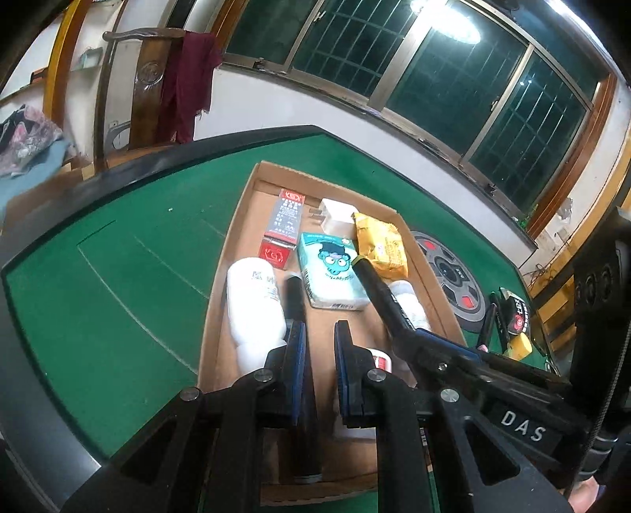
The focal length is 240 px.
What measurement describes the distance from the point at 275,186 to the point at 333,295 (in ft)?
0.531

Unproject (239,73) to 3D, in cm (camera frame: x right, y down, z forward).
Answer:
(-48.9, -125.4, 113.3)

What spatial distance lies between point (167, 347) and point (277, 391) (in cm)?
8.9

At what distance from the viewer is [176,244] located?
17.3 cm

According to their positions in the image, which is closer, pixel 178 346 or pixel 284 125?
pixel 178 346

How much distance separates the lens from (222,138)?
1.125 ft

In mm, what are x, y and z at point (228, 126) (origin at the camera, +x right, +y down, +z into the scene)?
(-581, -949, 1346)

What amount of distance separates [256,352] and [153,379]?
2.57 inches

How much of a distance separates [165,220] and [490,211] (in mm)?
1555

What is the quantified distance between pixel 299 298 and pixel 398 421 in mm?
115

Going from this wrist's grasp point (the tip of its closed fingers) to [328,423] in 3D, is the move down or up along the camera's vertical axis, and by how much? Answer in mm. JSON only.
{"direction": "down", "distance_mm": 59}

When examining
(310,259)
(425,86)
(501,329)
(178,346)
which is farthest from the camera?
(425,86)

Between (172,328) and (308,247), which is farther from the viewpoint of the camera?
(308,247)

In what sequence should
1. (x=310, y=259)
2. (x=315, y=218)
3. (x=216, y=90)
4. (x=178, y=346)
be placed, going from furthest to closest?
(x=216, y=90) > (x=315, y=218) > (x=310, y=259) > (x=178, y=346)

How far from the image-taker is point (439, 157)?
1.113 metres

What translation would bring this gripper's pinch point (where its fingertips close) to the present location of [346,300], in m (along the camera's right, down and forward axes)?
(0.023, -0.010, 0.052)

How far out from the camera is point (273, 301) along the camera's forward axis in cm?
13.7

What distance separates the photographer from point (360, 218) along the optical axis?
25.6 centimetres

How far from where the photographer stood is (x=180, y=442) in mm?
43

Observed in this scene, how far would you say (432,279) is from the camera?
0.240m

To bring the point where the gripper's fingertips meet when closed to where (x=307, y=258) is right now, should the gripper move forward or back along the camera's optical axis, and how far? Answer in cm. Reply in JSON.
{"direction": "forward", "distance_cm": 6.4}

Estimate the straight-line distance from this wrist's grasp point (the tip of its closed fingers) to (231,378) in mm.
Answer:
55

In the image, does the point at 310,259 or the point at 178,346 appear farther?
the point at 310,259

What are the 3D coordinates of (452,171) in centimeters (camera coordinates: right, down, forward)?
(76.8, -54.6, 112.8)

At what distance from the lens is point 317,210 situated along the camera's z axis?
26.7 centimetres

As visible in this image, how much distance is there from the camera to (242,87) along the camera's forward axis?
1.182 m

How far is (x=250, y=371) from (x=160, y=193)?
0.669 feet
